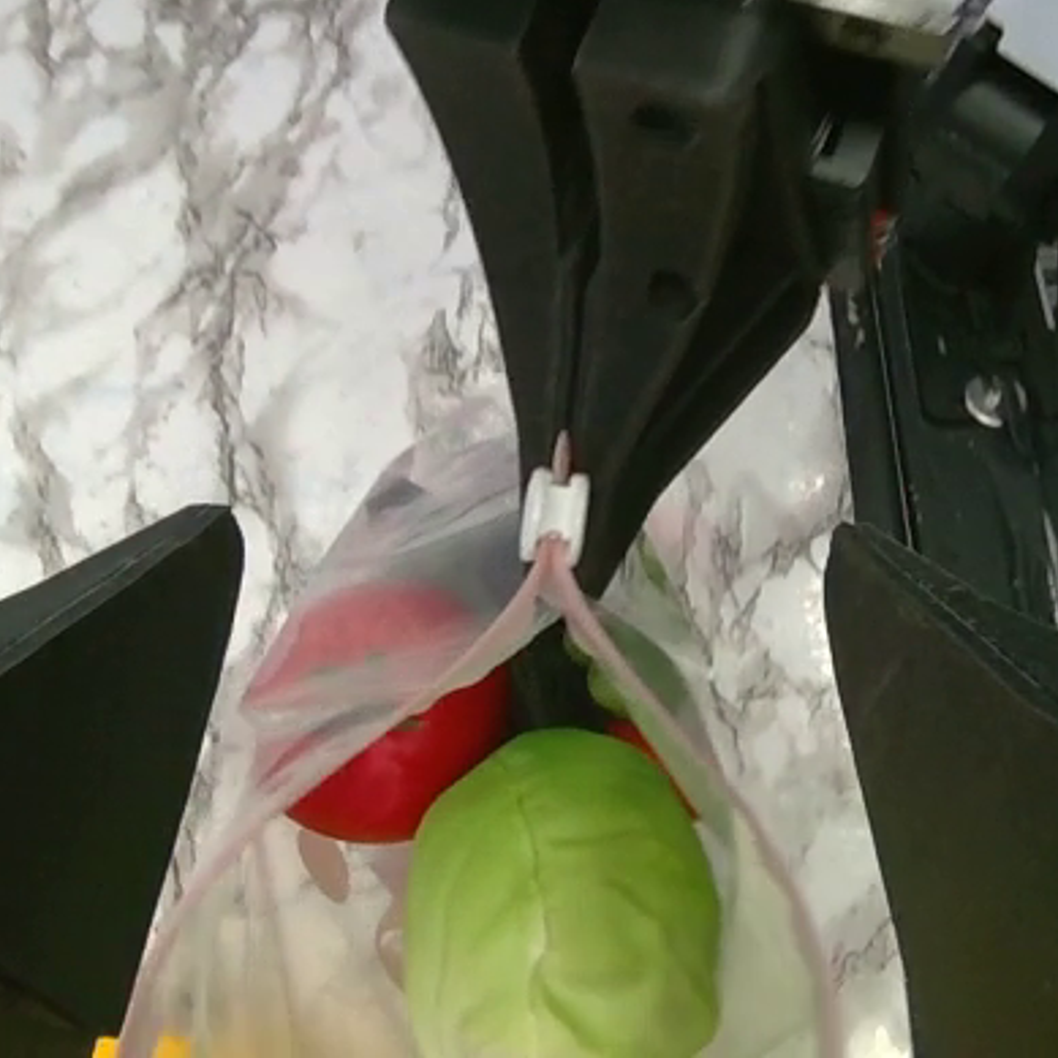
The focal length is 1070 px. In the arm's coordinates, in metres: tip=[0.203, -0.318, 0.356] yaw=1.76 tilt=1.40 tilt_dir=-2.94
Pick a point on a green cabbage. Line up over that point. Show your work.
Green cabbage: pixel (564, 896)
Where the gripper would land: (572, 764)
Offset right in the image ≈ -0.002 m
Offset up in the image ≈ -0.032 m
Image right, in the arm's axes = (cos(yaw), sin(yaw)) = (cos(1.76), sin(1.76)) = (-0.188, 0.982)
Image up, in the arm's axes = (-sin(yaw), cos(yaw)) = (-0.982, -0.188)
Move = offset right × image right + offset up × image up = -0.002 × (-0.188, 0.982) + (-0.032) × (-0.982, -0.188) = (0.032, 0.004) m
Goal = tip + move = (0.203, -0.318) + (0.032, 0.004) = (0.235, -0.314) m
Distance to move = √(0.032² + 0.004²) = 0.032 m
Lined up to begin with (within 0.02 m)? 0.032 ≥ 0.02, so no
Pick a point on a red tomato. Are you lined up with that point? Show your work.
Red tomato: pixel (376, 798)
Where the gripper would land: (572, 764)
Offset right in the image ≈ -0.055 m
Offset up in the image ≈ -0.003 m
Image right, in the arm's axes = (cos(yaw), sin(yaw)) = (cos(1.76), sin(1.76)) = (-0.188, 0.982)
Image up, in the arm's axes = (-sin(yaw), cos(yaw)) = (-0.982, -0.188)
Move = offset right × image right + offset up × image up = -0.055 × (-0.188, 0.982) + (-0.003) × (-0.982, -0.188) = (0.013, -0.053) m
Goal = tip + move = (0.203, -0.318) + (0.013, -0.053) = (0.216, -0.371) m
Distance to move = √(0.013² + (-0.053)²) = 0.055 m
Lined up (within 0.02 m)? 0.055 ≥ 0.02, so no
